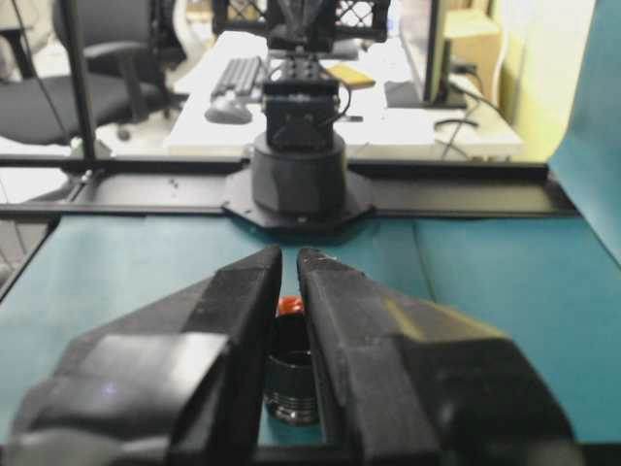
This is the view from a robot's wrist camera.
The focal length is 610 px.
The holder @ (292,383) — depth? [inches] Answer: 18.0 in
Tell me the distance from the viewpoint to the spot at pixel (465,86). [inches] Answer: 60.8 in
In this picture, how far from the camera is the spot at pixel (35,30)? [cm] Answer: 284.2 cm
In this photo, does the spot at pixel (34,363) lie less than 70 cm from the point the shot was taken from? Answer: Yep
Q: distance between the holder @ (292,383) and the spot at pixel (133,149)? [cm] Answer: 153.7 cm
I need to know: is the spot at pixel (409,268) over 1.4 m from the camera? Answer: Nope
